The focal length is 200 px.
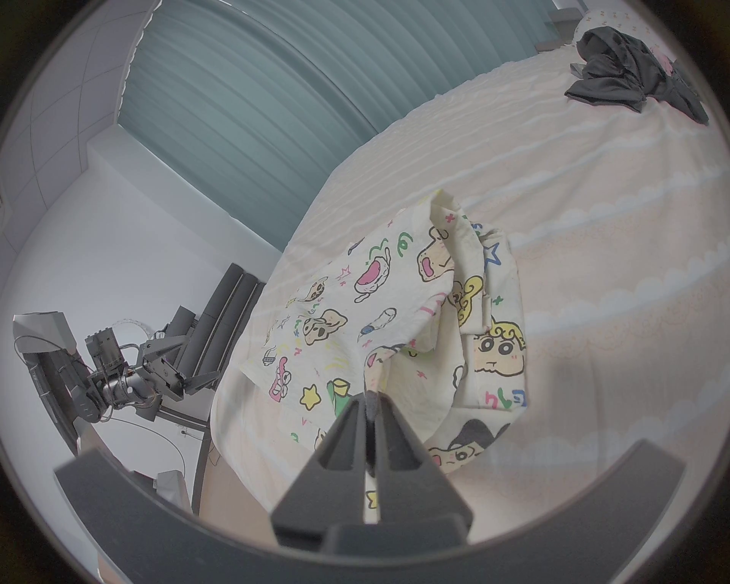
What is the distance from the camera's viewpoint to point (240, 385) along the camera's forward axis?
34.2 centimetres

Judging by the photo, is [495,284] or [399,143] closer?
[495,284]

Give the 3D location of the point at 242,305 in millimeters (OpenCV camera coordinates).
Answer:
(-1208, 126, 1760)

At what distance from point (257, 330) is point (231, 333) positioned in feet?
5.039

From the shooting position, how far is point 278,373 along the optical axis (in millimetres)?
179

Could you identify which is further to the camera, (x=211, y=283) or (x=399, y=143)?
(x=211, y=283)

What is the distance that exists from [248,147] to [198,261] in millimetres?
1267

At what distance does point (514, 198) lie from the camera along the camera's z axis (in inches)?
6.10

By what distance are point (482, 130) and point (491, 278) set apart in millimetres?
331

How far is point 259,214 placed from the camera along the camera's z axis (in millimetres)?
1820

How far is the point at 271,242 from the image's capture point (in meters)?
2.126

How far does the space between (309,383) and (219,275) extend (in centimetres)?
227.7

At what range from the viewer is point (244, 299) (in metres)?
1.790

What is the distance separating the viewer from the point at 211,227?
1.634 meters

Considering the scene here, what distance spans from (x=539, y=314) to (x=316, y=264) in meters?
0.370

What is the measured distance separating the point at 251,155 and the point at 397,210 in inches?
69.28

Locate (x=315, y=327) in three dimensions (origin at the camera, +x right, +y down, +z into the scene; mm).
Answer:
(-44, 31, 171)

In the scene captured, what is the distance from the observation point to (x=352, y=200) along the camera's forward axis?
1.576 feet

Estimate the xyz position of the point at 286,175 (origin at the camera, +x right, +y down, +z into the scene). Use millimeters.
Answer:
(-675, -1009, 1480)

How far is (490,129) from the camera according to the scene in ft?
0.796

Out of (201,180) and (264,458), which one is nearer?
(264,458)

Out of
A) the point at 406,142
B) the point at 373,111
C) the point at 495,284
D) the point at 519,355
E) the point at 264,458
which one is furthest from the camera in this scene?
the point at 373,111

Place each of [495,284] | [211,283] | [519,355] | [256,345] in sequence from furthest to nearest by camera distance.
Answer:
[211,283] → [256,345] → [495,284] → [519,355]
